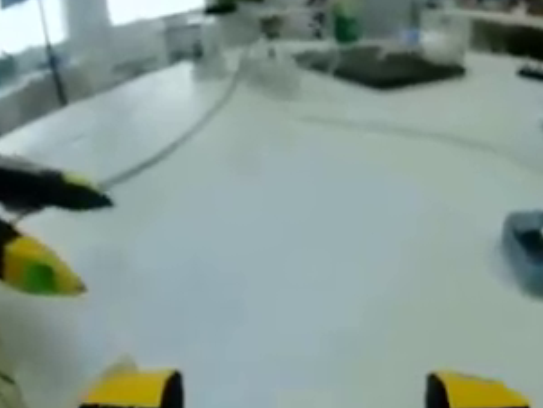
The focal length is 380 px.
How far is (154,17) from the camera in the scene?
417.0 centimetres

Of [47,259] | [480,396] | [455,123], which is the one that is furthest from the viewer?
[455,123]

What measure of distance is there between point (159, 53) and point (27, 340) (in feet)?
15.19

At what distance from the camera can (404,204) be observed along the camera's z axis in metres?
0.33

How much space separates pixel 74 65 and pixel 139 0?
241.8 centimetres

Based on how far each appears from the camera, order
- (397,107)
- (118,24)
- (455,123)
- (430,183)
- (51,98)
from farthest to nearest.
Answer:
(118,24) → (51,98) → (397,107) → (455,123) → (430,183)

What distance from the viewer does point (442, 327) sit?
20.7cm

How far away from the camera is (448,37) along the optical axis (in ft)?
2.21

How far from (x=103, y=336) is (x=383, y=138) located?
14.98 inches

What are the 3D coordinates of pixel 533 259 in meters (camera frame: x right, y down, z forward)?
(0.174, 0.037, 0.211)

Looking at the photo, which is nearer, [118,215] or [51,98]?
[118,215]

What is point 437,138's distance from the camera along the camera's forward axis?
17.36 inches

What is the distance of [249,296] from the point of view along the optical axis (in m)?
0.26

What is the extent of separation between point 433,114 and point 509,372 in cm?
42.2

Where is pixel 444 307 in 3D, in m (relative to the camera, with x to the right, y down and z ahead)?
(0.109, 0.067, 0.220)

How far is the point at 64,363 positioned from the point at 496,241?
33.2cm

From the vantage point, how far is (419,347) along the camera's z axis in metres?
0.20

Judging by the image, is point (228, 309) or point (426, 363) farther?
point (228, 309)

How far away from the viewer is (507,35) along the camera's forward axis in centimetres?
248.3

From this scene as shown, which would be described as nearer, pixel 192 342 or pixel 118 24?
pixel 192 342

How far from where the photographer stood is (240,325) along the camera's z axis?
235 mm

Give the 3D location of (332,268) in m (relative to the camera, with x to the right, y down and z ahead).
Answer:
(0.044, 0.046, 0.271)

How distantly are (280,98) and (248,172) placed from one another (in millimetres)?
285
